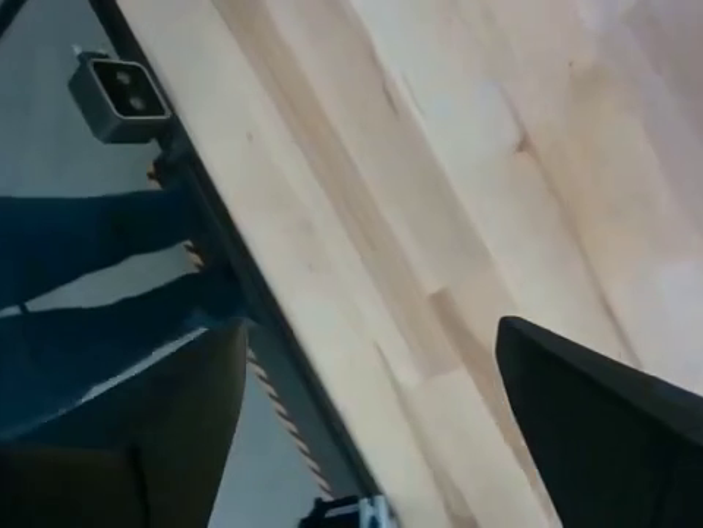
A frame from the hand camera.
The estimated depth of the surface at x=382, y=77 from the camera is 26.7 cm.
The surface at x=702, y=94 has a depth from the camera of 21.5 cm.
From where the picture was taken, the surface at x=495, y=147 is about 25.3 cm away.
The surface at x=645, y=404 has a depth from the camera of 6.8 cm.
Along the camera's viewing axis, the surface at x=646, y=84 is 22.2 cm out.
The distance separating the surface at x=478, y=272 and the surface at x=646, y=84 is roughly 11.9 cm.
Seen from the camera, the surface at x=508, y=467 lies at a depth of 29.0 cm.
